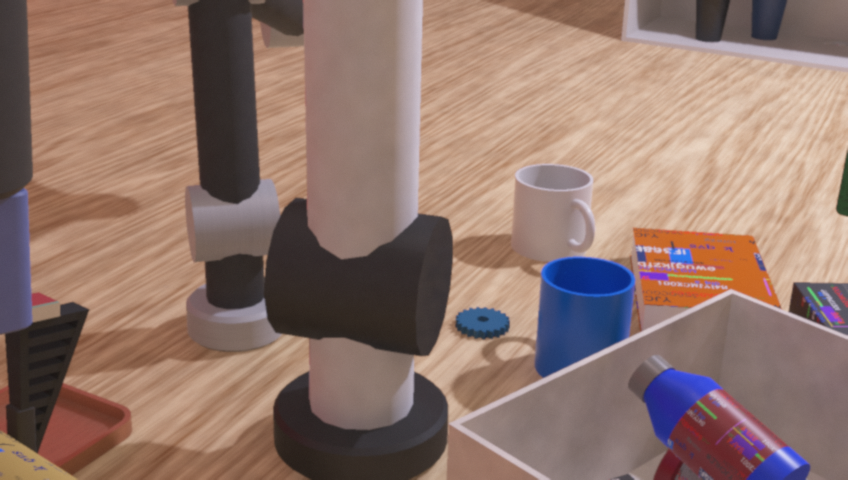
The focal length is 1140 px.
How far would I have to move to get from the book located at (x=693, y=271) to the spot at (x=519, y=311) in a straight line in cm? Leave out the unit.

17.7

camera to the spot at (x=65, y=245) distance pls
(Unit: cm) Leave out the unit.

122.1

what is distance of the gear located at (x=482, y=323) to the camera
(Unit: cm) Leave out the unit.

106.4

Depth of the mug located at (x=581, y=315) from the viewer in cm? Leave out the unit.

94.6

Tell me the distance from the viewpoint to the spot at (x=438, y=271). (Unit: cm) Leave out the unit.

82.8

